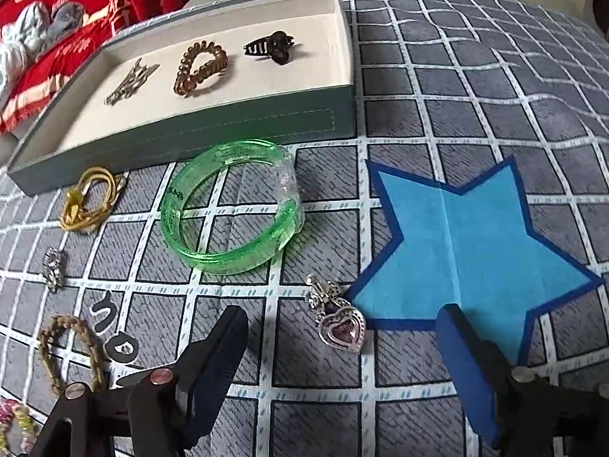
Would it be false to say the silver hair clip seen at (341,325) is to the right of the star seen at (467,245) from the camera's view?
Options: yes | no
yes
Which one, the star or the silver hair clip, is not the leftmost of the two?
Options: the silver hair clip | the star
the star
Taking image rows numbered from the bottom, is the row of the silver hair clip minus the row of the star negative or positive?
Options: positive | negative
negative
